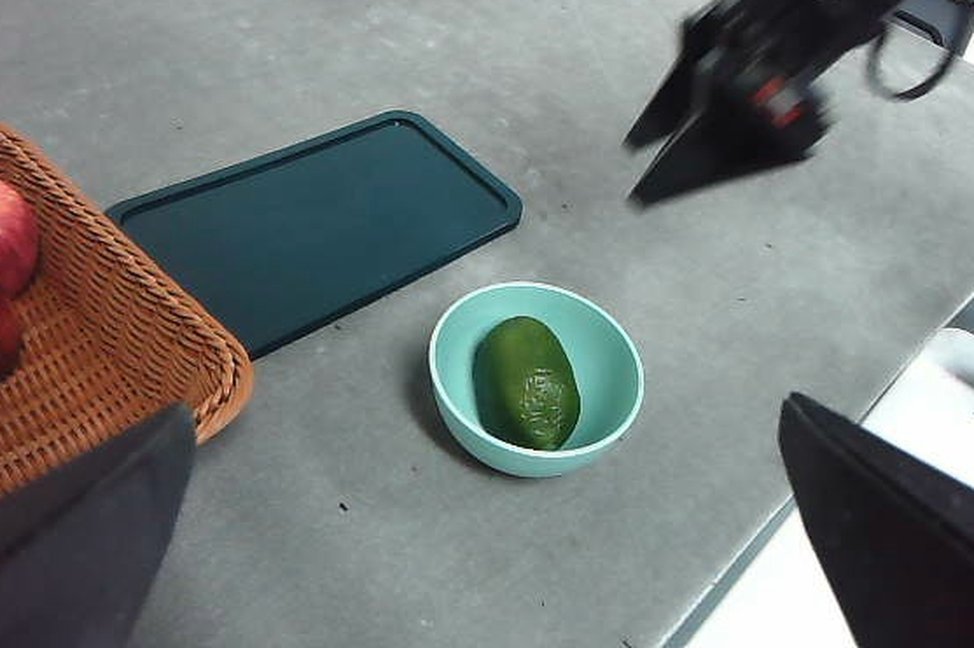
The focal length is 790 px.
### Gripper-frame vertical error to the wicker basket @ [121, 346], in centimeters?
The gripper's vertical error to the wicker basket @ [121, 346], expressed in its own frame, is 14.8 centimeters down.

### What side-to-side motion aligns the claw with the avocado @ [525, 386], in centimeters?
To be in line with the avocado @ [525, 386], the fingertips should slide 1.8 centimeters to the right.

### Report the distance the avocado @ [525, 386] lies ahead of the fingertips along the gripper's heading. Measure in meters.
Along where the gripper points, the separation between its tips and the avocado @ [525, 386] is 0.279 meters.

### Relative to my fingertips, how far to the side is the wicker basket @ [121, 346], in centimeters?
Measured left/right from the fingertips, the wicker basket @ [121, 346] sits 20.8 centimeters to the left.

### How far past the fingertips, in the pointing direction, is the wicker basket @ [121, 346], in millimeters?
Projected onto the approach axis, the distance from the fingertips to the wicker basket @ [121, 346] comes to 292 millimeters.

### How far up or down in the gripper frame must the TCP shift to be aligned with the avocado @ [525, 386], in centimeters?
The up/down move of the end effector in its own frame that lines it up with the avocado @ [525, 386] is 16.6 centimeters down.

